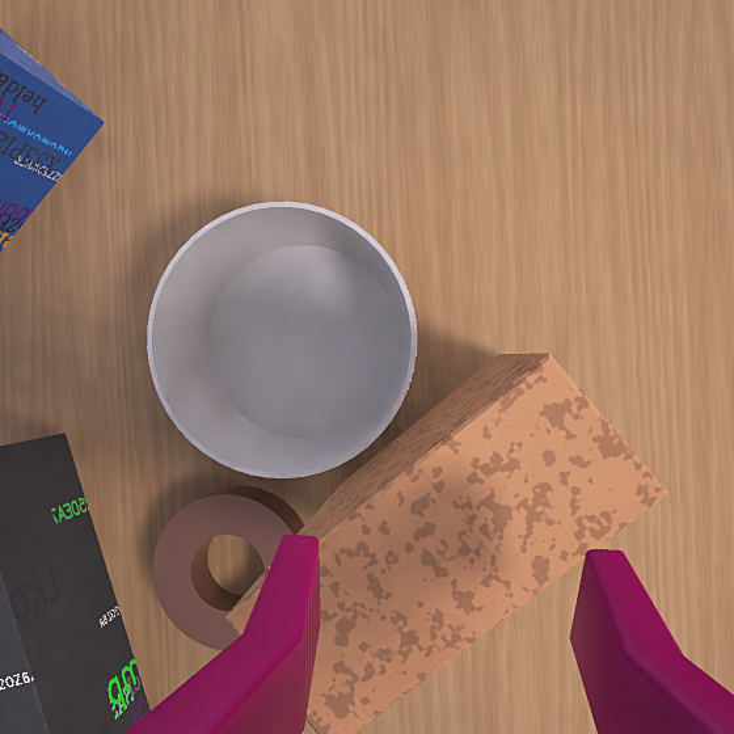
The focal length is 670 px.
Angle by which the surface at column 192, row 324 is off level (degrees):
73
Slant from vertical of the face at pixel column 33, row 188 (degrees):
0
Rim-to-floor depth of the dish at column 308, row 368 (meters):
0.039
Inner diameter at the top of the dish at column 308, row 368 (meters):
0.099
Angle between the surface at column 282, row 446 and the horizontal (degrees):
70
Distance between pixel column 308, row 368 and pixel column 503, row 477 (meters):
0.165
